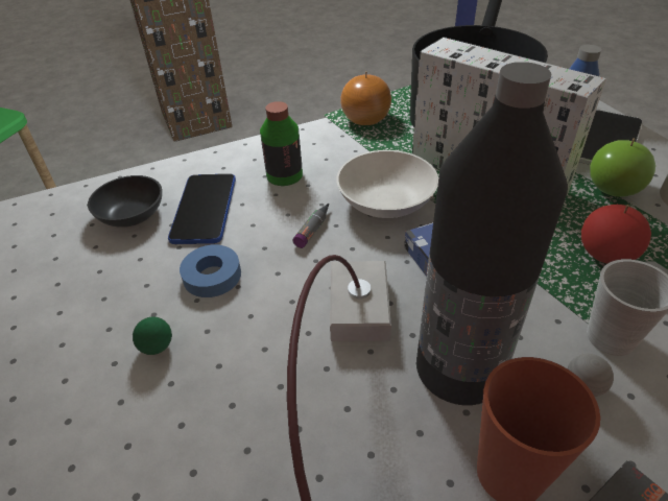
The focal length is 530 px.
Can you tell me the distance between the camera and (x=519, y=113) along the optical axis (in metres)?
0.33

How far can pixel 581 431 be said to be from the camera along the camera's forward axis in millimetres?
390

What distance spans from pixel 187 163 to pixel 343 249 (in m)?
0.32

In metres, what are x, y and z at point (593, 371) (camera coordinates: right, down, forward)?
(0.236, 0.110, 0.488)

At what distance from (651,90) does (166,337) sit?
2.45m

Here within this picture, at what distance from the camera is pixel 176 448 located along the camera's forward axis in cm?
48.6

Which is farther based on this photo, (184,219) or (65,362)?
(184,219)

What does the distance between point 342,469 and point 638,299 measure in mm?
340

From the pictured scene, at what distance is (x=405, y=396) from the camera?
1.699 ft

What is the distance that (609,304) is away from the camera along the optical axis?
50.3cm

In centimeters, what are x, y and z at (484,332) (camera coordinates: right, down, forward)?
(12.2, 6.6, 43.2)

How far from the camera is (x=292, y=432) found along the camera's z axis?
0.897ft

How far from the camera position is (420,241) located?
63.6cm

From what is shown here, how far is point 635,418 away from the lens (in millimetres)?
494

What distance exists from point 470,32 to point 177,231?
1.914 ft

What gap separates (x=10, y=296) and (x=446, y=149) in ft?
1.96

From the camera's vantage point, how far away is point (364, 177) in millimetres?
757

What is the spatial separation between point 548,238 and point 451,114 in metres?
0.39

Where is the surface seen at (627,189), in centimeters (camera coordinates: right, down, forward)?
(37.9, -7.9, 69.3)
